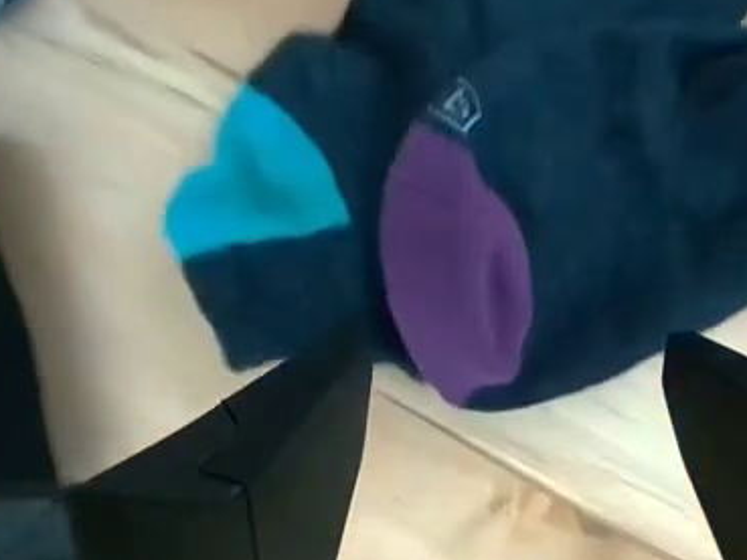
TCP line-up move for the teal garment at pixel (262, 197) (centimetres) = 5 to the left / 2 up
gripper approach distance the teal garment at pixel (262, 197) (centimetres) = 4
